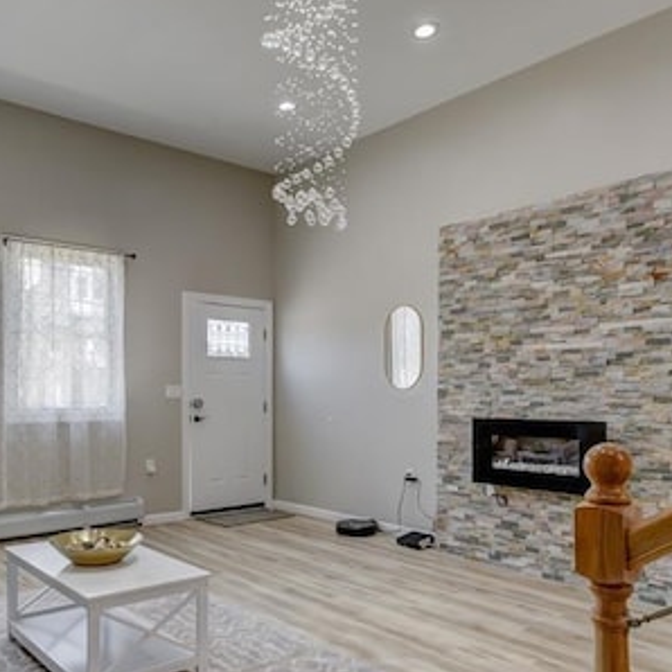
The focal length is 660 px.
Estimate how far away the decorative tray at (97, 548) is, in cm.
286.7
